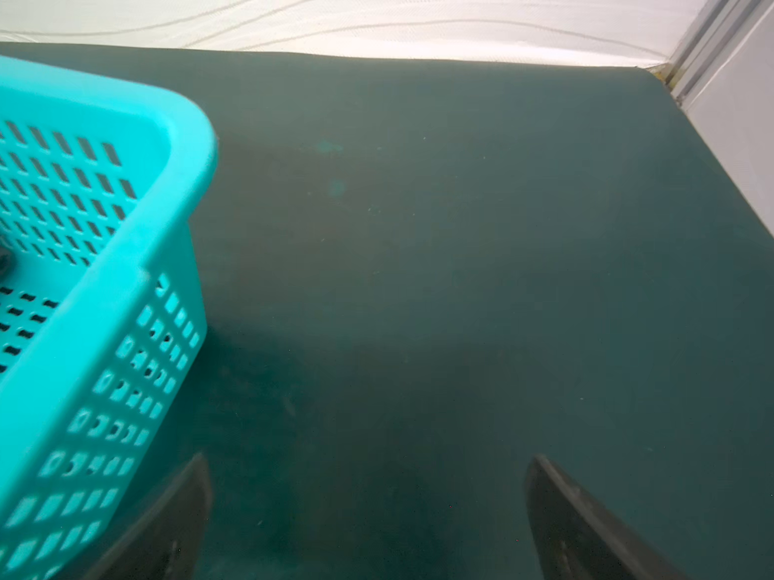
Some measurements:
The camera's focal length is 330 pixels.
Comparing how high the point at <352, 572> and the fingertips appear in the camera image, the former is lower.
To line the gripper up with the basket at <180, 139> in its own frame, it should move 6.1 centimeters to the left and 8.1 centimeters up.
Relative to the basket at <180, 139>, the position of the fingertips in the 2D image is lower.
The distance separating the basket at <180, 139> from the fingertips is 12.0 centimeters.
